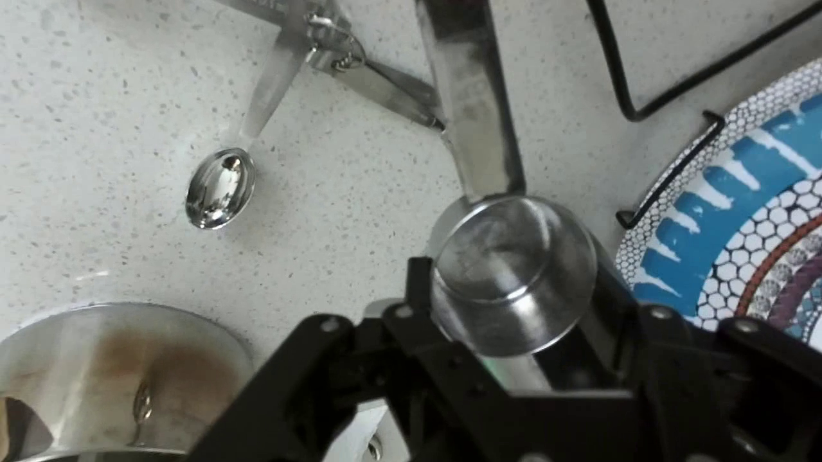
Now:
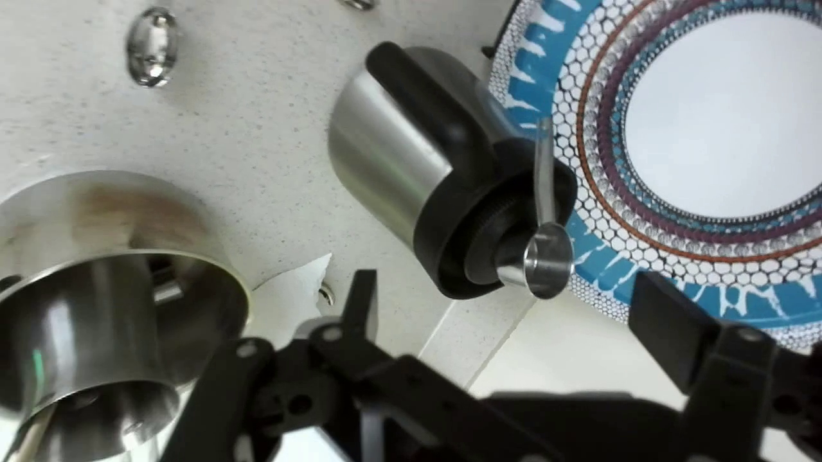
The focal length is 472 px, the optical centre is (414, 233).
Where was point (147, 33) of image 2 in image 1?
[216, 176]
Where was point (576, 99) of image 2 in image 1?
[736, 294]
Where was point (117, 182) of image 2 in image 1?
[150, 324]
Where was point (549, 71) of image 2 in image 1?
[701, 252]
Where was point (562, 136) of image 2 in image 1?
hidden
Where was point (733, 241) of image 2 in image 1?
out of view
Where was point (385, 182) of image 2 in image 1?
hidden
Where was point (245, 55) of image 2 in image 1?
[329, 199]
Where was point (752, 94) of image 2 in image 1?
out of view
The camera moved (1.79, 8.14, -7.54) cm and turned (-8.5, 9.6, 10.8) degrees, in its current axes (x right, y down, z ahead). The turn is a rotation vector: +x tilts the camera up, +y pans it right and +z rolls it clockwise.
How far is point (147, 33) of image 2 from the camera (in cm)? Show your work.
Same point in image 1: (216, 176)
Lens distortion: small
Without the rotation = (216, 176) rotated by (8.5, -9.6, -10.8) degrees = (93, 146)
Disparity in y = 146 - 33 = 113 px
Pixels from centre = 146 - 233 = -87 px
Depth = (focal length * move down - pixels from centre * move ahead) / disparity = (472 * 8.14 - (-87) * (-7.54)) / 113 = (3842.08 - 655.98) / 113 = 3186.1 / 113 = 28.2 cm
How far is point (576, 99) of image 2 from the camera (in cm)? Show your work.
Same point in image 1: (736, 294)
Lens distortion: small
Without the rotation = (736, 294) rotated by (8.5, -9.6, -10.8) degrees = (630, 173)
Disparity in y = 173 - 99 = 74 px
Pixels from centre = 173 - 233 = -60 px
Depth = (focal length * move down - pixels from centre * move ahead) / disparity = (472 * 8.14 - (-60) * (-7.54)) / 74 = (3842.08 - 452.4) / 74 = 3389.68 / 74 = 45.8 cm
